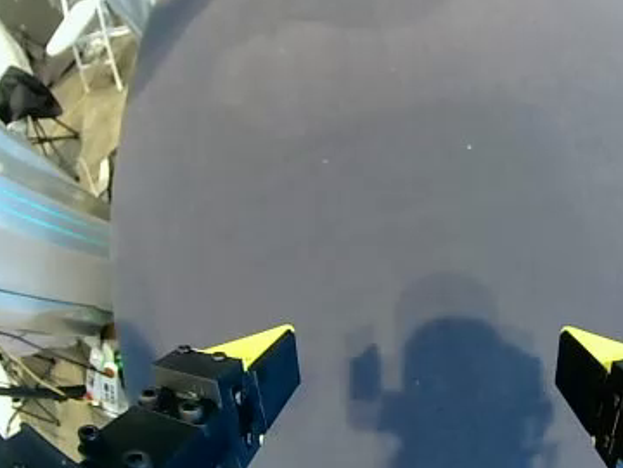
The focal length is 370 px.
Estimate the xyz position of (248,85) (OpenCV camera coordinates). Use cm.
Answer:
(-6.8, -13.7, 32.8)

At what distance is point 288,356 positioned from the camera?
103 millimetres

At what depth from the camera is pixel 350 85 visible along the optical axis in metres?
0.287

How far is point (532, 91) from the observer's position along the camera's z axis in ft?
0.756

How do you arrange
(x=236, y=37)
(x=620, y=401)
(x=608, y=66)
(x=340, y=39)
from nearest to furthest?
(x=620, y=401)
(x=608, y=66)
(x=340, y=39)
(x=236, y=37)

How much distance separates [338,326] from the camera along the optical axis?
0.250 meters

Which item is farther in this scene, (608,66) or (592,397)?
(608,66)

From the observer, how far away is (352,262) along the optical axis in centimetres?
25.5

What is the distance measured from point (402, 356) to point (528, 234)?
4.72 inches

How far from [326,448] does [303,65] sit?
316 mm

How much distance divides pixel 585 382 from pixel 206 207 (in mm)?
297

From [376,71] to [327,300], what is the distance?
0.188 meters

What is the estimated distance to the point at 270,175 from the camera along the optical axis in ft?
0.967

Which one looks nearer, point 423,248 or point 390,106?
point 423,248

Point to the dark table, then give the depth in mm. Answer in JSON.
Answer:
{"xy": [459, 89], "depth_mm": 253}

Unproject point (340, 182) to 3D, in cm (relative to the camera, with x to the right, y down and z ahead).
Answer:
(2.1, -3.8, 27.1)

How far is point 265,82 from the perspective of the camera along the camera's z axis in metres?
0.321

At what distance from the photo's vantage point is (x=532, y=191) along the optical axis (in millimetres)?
218
